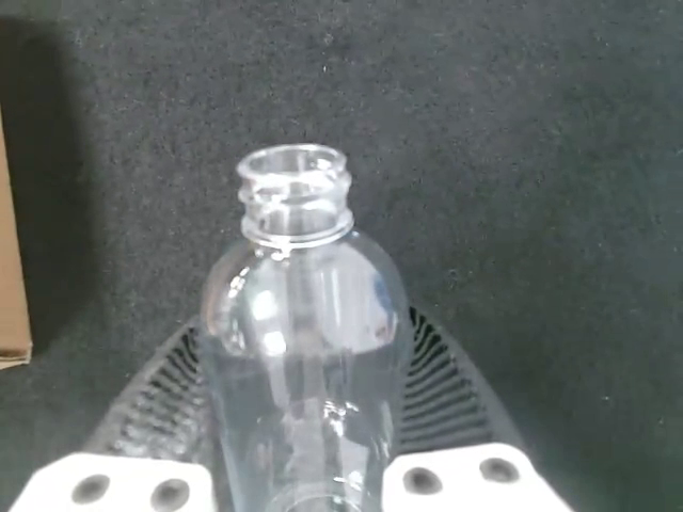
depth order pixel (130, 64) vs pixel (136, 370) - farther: pixel (130, 64)
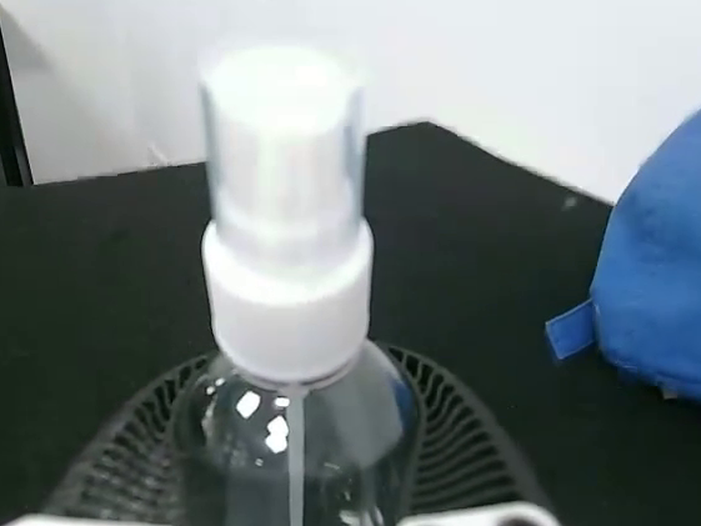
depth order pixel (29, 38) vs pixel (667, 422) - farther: pixel (29, 38)
